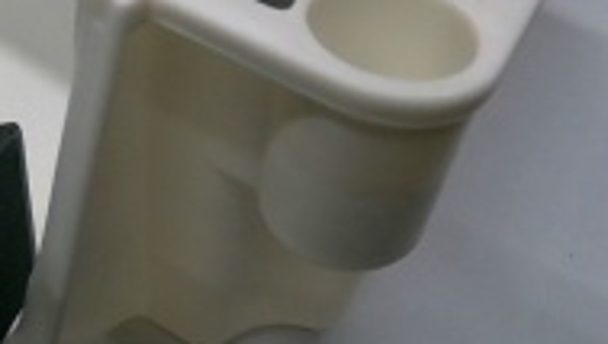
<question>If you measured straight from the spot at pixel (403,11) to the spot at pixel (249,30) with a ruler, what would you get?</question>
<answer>Best guess: 0.7 in.</answer>
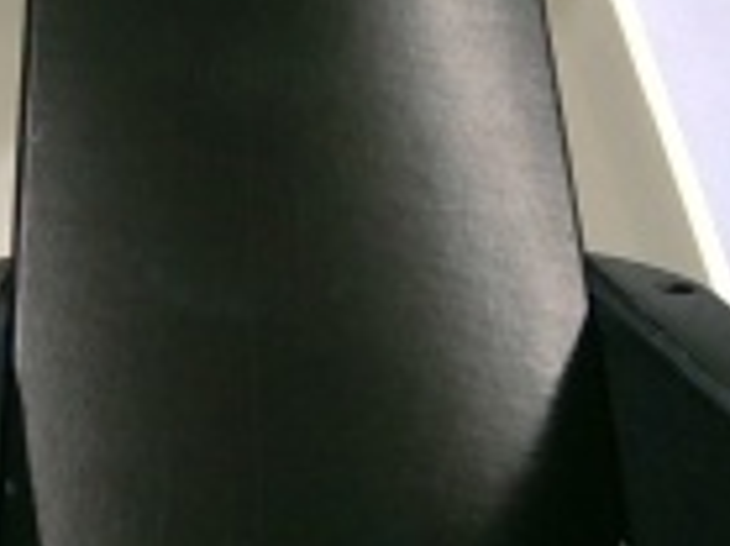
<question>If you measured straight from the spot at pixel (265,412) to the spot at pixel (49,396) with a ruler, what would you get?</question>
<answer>Best guess: 0.7 in.</answer>
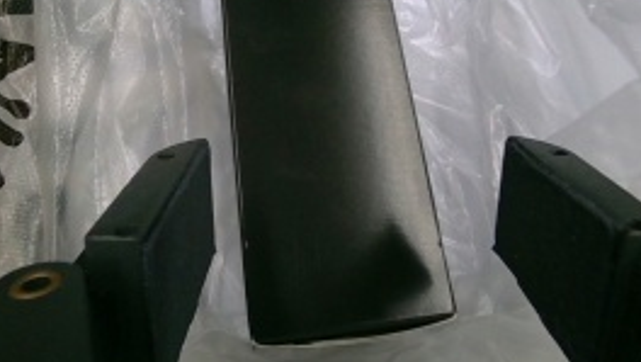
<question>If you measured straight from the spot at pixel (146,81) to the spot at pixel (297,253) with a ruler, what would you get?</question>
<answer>Best guess: 3.5 in.</answer>
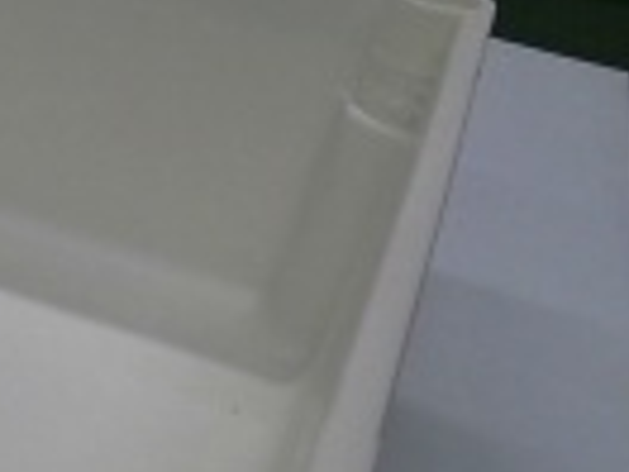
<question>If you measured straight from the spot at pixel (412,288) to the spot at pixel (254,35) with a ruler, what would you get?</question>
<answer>Best guess: 4.8 in.</answer>
